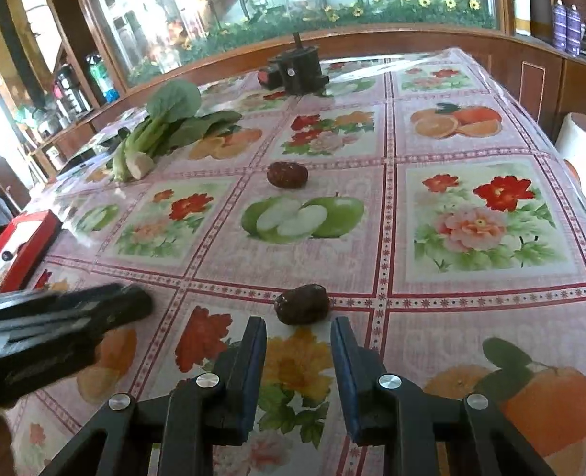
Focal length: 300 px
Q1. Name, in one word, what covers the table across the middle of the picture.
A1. Tablecloth

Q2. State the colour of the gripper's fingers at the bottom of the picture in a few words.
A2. Black

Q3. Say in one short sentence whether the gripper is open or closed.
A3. The gripper is open.

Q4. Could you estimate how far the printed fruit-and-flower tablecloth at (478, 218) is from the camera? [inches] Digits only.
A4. 5.8

